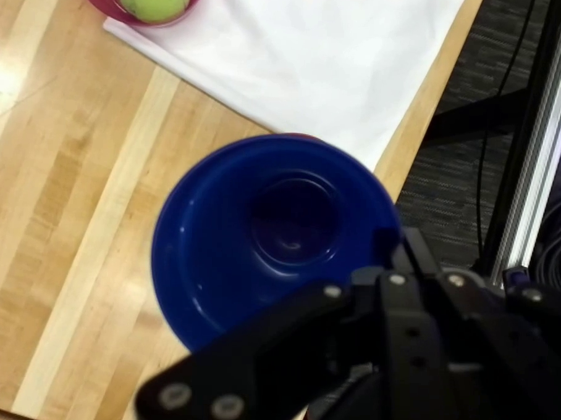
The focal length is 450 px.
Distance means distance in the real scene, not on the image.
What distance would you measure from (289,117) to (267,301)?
302 millimetres

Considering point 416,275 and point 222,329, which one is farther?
point 222,329

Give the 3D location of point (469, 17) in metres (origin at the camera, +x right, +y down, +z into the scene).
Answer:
(0.208, -0.212, 0.483)

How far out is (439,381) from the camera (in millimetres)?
78

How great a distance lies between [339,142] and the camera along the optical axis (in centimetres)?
47.8

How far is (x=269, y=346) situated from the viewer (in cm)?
9.7

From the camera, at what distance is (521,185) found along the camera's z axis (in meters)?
0.496

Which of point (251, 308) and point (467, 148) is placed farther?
point (467, 148)

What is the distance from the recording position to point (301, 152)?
19.0 centimetres

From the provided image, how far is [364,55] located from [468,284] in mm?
402

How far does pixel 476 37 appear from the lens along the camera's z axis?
61.98 inches

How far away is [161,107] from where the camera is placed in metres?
0.473

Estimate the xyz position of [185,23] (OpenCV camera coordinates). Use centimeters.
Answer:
(-9.4, -18.7, 46.4)

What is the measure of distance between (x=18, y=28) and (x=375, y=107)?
36.0cm

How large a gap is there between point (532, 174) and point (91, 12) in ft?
1.610

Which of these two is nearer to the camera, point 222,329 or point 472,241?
point 222,329

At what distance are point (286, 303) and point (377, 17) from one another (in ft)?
1.441

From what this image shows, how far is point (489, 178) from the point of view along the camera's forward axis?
5.238 ft

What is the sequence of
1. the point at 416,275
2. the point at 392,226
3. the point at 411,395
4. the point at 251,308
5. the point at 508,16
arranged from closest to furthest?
1. the point at 411,395
2. the point at 416,275
3. the point at 392,226
4. the point at 251,308
5. the point at 508,16

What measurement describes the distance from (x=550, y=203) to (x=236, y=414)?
1.732 ft

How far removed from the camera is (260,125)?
1.562 feet

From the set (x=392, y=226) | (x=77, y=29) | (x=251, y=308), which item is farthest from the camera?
(x=77, y=29)

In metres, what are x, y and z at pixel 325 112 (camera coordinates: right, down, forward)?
(0.048, -0.103, 0.477)
